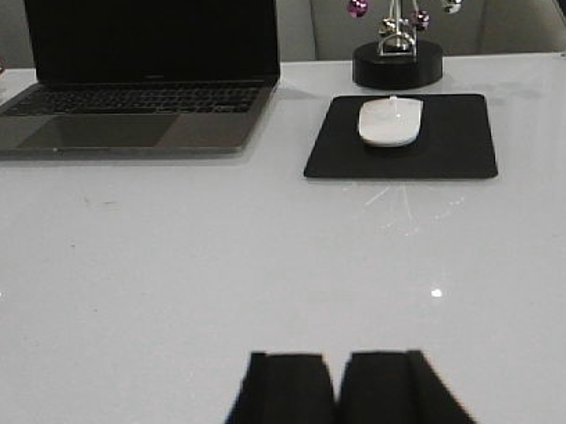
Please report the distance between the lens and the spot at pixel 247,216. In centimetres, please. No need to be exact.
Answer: 53 centimetres
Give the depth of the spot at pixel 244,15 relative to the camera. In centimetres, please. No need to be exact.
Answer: 79 centimetres
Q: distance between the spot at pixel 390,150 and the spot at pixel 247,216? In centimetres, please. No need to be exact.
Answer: 16 centimetres
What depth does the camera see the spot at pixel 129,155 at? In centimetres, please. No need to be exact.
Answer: 65 centimetres
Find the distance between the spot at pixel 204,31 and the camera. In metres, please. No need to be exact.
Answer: 0.80 metres
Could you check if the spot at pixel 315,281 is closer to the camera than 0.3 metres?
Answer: nope
